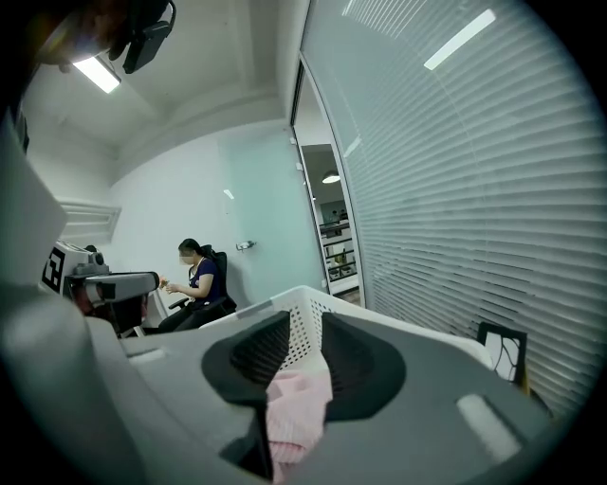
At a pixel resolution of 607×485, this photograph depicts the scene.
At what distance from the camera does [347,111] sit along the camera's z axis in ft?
1.62

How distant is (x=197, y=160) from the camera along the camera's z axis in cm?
140.8

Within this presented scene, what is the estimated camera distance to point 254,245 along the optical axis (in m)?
1.60

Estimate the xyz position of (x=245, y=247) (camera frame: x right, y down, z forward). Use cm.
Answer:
(-65.4, 6.1, 151.8)

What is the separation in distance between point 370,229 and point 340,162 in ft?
1.25

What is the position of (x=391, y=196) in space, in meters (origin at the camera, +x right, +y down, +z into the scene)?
(0.304, -0.160, 0.444)

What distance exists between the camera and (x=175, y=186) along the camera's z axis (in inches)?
54.95

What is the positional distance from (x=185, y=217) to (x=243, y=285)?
1.12 m

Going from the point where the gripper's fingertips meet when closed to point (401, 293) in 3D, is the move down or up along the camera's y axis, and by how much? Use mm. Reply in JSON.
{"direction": "down", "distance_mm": 146}

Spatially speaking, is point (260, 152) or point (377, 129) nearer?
point (377, 129)

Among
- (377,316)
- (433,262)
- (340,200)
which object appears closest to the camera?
(377,316)

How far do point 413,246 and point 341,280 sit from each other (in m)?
1.89

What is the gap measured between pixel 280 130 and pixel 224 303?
208.6cm

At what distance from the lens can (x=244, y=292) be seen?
163.2cm

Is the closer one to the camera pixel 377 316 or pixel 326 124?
pixel 377 316

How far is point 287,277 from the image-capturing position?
168.1cm

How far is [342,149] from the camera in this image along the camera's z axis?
2.092 ft

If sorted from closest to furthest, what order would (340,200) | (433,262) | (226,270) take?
(433,262) < (226,270) < (340,200)

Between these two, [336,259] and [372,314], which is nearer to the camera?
[372,314]

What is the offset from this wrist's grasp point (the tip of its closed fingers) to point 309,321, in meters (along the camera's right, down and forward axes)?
(0.021, 0.148, 0.228)

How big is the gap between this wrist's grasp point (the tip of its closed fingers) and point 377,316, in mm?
136

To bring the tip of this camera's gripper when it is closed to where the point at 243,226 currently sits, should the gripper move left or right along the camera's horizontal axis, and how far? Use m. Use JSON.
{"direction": "left", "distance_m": 0.692}

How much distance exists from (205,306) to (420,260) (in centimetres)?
151.3

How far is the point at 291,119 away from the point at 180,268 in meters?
2.33

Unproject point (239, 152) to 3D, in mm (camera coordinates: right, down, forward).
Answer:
(-780, -1090, 1473)

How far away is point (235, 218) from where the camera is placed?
5.065 ft

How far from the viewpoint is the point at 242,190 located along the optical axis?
1524 mm
